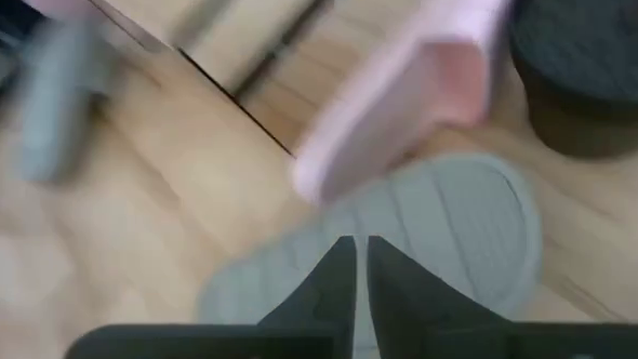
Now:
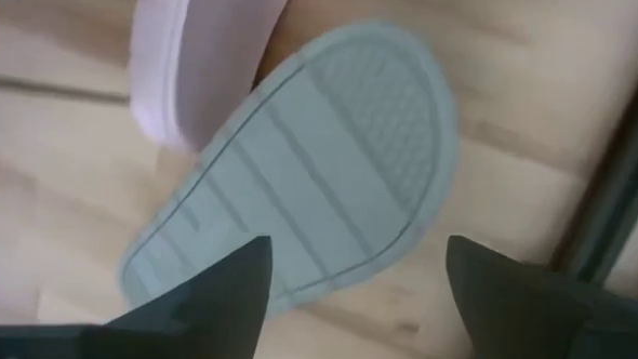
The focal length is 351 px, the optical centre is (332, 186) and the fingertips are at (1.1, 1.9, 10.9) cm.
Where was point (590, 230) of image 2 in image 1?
out of view
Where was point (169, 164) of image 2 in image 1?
[291, 211]
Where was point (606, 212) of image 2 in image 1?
out of view
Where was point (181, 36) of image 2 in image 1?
[348, 125]
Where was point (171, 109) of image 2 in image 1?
[323, 172]
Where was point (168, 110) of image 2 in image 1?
[320, 172]
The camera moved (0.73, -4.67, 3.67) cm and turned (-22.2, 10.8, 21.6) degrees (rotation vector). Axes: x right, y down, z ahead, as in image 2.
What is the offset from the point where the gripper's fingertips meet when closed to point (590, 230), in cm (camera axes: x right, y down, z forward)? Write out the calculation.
Same point in image 1: out of view, so can't triangulate
Depth ≈ 19.2 cm
Right of the camera ≈ 14.3 cm
Down from the camera ≈ 2.5 cm
Offset = (right, down, depth) − fingertips = (14.3, 2.5, 19.2) − (1.1, 1.9, 10.9) = (13.2, 0.6, 8.3) cm
Between the fingers? no
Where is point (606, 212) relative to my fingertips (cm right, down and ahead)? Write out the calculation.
Same point in image 1: out of view, so can't triangulate
Depth ≈ 18.7 cm
Right of the camera ≈ 14.8 cm
Down from the camera ≈ 1.4 cm
Offset = (right, down, depth) − fingertips = (14.8, 1.4, 18.7) − (1.1, 1.9, 10.9) = (13.7, -0.5, 7.8) cm
Between the fingers? no
